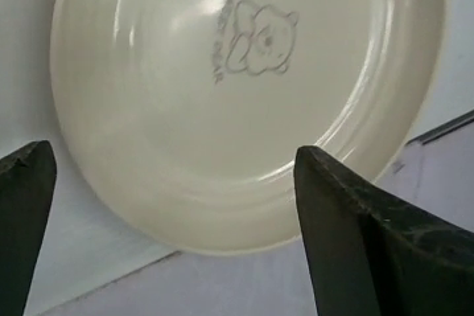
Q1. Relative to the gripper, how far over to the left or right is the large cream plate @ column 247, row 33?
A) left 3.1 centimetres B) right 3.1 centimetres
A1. B

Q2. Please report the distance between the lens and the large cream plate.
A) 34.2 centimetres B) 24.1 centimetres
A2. B

